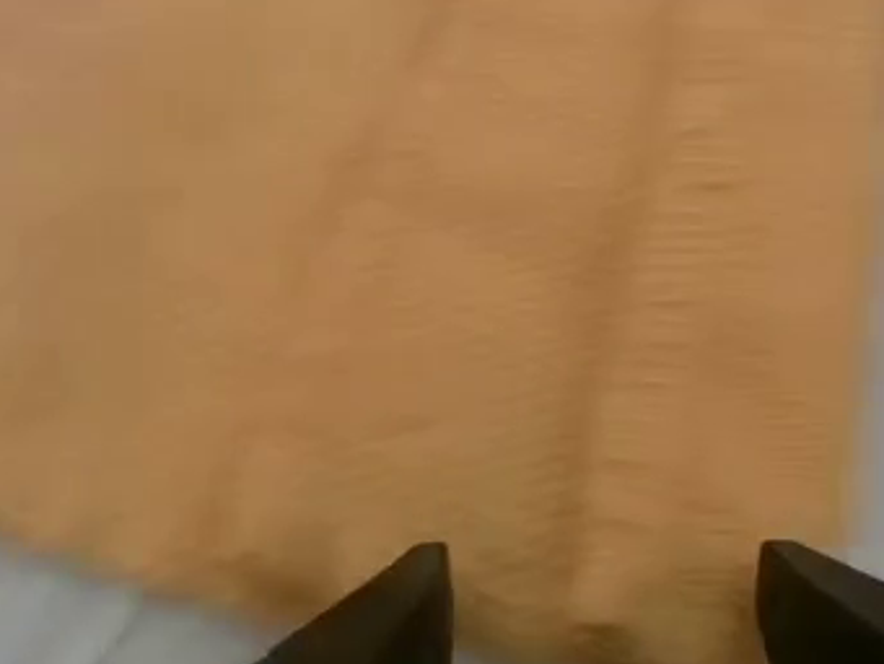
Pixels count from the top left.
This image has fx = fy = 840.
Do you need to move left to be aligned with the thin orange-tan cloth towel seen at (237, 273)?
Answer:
Yes.
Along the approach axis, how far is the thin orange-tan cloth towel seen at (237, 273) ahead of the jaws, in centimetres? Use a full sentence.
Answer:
Looking down the gripper's axis, the fingertips are behind the thin orange-tan cloth towel seen at (237, 273) by 3.6 cm.
